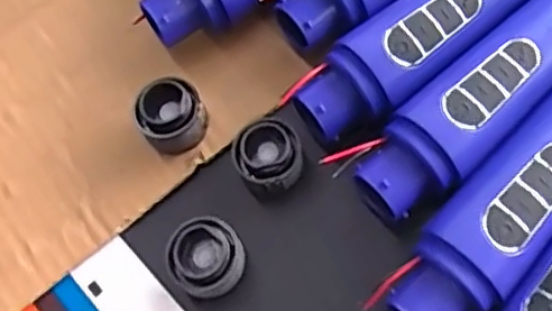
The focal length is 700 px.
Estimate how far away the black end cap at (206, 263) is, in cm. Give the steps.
Edges: (205, 216), (205, 300)
Actual size ≈ 3.4 cm
Apparent size = 300 − 216 = 84 px
Depth = focal length × actual size / apparent size = 700 × 3.4 / 84 = 28.3 cm
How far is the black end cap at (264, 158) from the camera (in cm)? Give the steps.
Edges: (268, 117), (268, 198)
Actual size ≈ 3.5 cm
Apparent size = 198 − 117 = 81 px
Depth = focal length × actual size / apparent size = 700 × 3.5 / 81 = 30.2 cm
